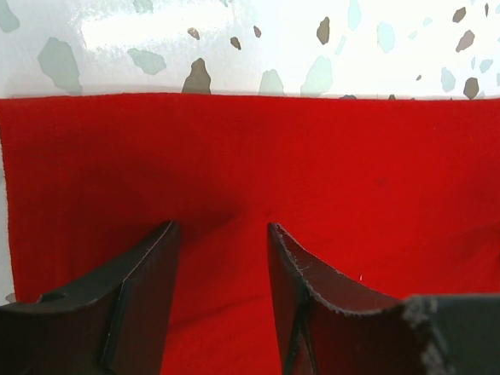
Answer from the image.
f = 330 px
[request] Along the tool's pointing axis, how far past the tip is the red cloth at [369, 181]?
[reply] 2 in
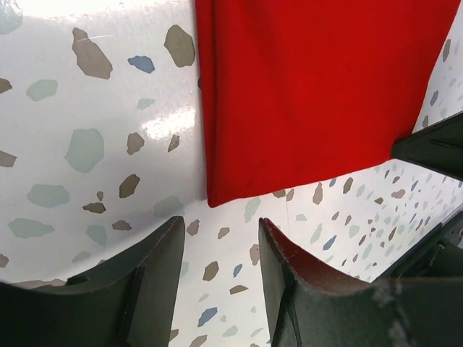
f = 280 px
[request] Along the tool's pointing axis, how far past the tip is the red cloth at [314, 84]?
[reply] 3 in
